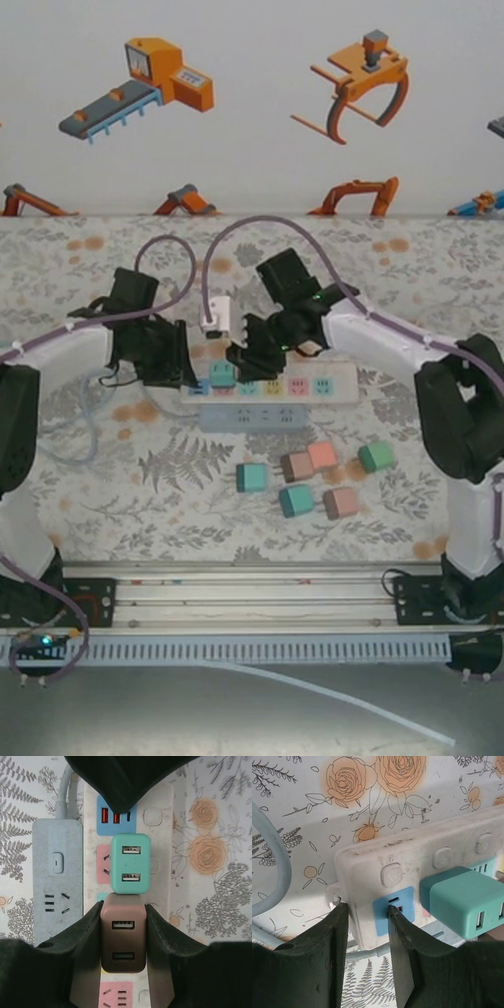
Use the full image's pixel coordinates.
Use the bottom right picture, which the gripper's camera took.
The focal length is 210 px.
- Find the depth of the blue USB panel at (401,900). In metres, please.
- Somewhere near 0.151 m.
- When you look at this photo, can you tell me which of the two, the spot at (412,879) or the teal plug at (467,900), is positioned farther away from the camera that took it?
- The spot at (412,879) is the farther one.
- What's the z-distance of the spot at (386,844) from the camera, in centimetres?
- About 13.6 cm from the camera.
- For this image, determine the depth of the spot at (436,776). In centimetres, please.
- It's 15.8 cm away.
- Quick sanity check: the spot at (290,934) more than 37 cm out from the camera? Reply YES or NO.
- NO
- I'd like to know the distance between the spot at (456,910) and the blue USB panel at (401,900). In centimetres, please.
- Straight line: 4.1 cm.
